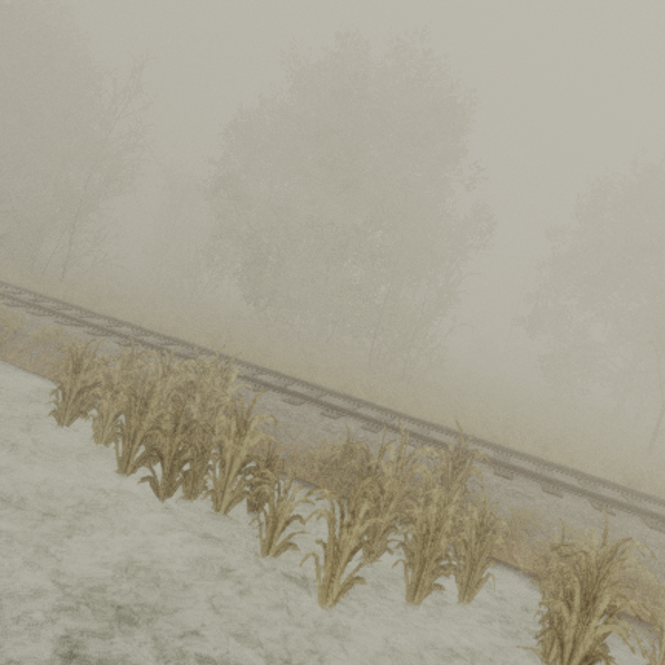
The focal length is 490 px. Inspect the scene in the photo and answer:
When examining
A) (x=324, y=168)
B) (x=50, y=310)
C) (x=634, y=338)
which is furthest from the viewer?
(x=634, y=338)

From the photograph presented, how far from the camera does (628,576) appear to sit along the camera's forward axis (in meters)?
7.83

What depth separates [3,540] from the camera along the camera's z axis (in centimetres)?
588

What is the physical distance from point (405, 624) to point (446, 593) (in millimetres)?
1127

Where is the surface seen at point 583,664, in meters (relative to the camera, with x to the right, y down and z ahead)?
(2.44, 3.20, 4.67)

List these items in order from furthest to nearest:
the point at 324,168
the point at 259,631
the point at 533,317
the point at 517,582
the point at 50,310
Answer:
the point at 533,317
the point at 324,168
the point at 50,310
the point at 517,582
the point at 259,631

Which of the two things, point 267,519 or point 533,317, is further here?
point 533,317

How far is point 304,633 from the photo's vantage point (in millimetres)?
5519

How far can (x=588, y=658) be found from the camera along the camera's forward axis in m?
4.63

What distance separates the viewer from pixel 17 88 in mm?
29614

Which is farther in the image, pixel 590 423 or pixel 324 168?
pixel 590 423

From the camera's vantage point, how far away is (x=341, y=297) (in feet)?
89.1

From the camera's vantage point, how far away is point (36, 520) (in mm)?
6411

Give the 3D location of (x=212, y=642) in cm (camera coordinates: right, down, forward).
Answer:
(-120, 313, 508)

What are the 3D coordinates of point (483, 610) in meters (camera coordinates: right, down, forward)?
(2.10, 3.83, 6.73)

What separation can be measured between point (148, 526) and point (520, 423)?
15594mm

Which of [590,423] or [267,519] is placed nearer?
[267,519]

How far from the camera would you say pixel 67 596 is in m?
5.25

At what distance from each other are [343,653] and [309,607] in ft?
2.52

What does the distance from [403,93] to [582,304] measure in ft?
58.7

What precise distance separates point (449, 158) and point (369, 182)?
4.58 meters

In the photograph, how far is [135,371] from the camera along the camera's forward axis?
10251 millimetres

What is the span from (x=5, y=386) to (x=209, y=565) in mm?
7157
